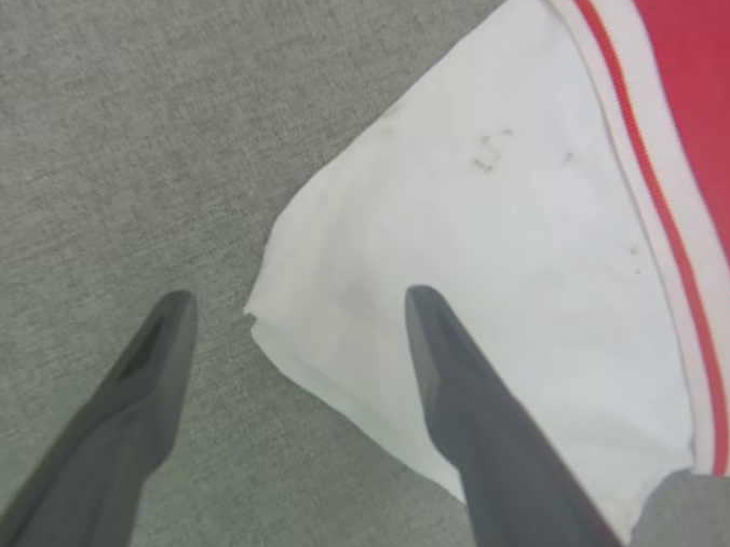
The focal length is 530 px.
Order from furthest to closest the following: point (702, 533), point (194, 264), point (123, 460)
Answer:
point (702, 533), point (194, 264), point (123, 460)

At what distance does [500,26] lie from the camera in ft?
0.487

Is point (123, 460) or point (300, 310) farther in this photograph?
point (300, 310)

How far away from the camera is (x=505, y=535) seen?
0.065 m

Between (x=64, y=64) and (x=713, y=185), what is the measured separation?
0.572 ft

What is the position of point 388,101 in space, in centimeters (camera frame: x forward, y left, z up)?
(14.2, -0.6, 4.6)

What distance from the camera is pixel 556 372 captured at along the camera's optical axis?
0.148 meters

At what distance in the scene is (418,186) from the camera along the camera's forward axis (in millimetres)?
141

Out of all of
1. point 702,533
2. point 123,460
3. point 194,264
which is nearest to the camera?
point 123,460

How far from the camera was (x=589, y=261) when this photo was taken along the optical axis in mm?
150

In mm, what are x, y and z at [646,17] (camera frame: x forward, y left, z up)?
(145, -76, 69)

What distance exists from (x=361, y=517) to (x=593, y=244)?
0.317 ft

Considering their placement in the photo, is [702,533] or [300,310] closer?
[300,310]

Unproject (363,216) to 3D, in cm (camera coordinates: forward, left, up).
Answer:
(13.8, 0.0, 1.5)

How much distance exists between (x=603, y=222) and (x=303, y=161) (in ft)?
0.275

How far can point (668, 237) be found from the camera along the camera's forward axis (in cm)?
15.0

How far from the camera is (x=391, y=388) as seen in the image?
5.42 inches

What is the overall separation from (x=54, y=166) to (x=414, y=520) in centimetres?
12.9

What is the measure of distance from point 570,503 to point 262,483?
8.8 centimetres

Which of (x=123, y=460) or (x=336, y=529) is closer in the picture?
(x=123, y=460)

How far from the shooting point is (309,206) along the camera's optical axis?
135 mm

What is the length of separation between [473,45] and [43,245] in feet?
0.406

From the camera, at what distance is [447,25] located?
0.147 m
